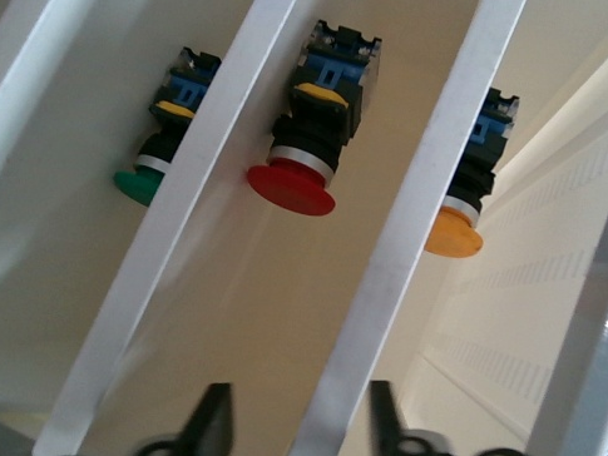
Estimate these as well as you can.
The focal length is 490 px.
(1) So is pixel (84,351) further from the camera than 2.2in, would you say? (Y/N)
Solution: Y
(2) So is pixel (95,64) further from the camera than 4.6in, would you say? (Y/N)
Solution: Y
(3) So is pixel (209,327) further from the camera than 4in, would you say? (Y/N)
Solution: Y
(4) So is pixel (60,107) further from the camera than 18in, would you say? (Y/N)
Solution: N
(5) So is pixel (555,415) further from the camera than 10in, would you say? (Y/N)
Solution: N
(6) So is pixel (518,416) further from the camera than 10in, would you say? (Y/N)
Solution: N
